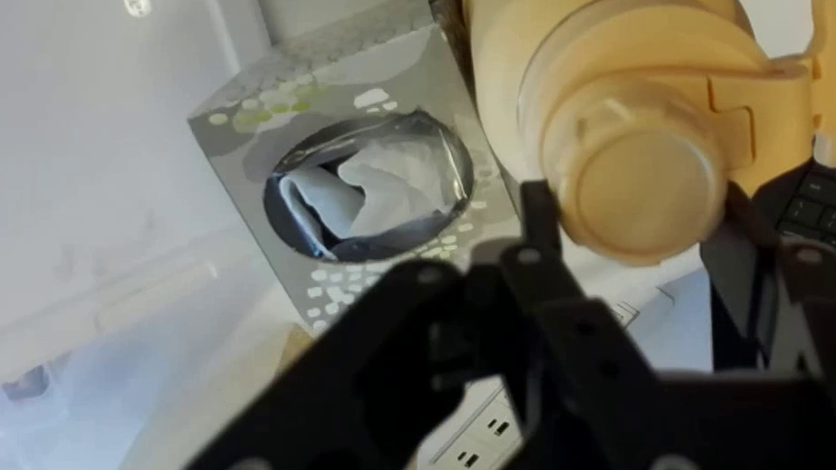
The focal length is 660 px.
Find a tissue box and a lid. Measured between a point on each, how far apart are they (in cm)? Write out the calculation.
Tissue box: pixel (366, 75), depth ~ 26.5 cm
Lid: pixel (631, 155), depth ~ 14.5 cm
Gap across the image ~ 8.9 cm
Depth gap = 26.5 - 14.5 = 12.0 cm
Distance = sqrt(gap across the image**2 + depth gap**2) = sqrt(8.9**2 + 12.0**2) = 14.9 cm
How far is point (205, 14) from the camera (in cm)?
35.3
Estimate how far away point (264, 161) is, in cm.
27.6
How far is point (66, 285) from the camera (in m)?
0.342
